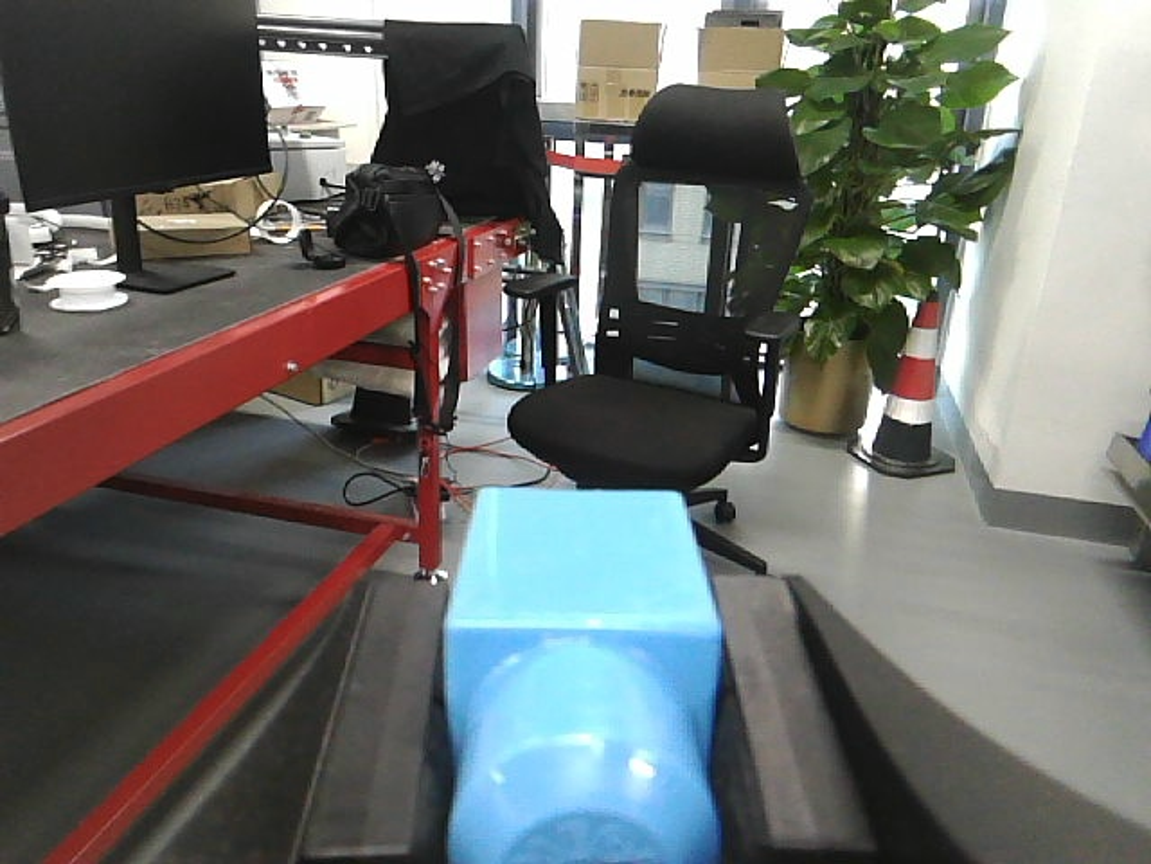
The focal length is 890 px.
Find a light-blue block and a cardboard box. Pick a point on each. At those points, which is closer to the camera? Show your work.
Light-blue block: pixel (585, 639), depth ≈ 8.8 cm
Cardboard box: pixel (758, 49), depth ≈ 298.1 cm
Comparison: 8.8 < 298.1
Closer: light-blue block
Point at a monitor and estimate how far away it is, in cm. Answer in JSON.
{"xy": [133, 98], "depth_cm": 129.1}
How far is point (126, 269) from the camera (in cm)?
139.2
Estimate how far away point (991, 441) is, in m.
2.711
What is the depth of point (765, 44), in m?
2.974
